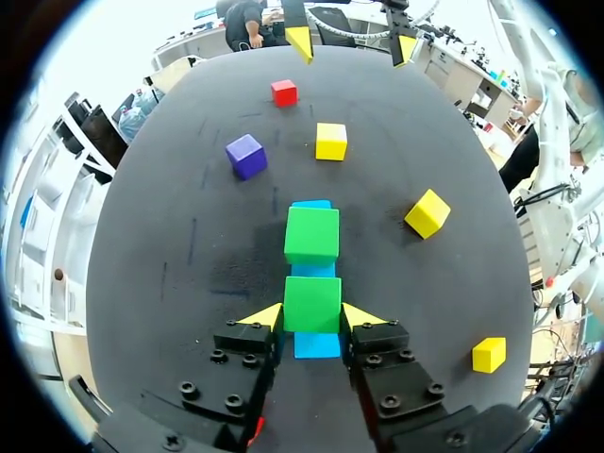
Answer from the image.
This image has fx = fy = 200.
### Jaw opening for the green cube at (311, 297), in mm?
29 millimeters

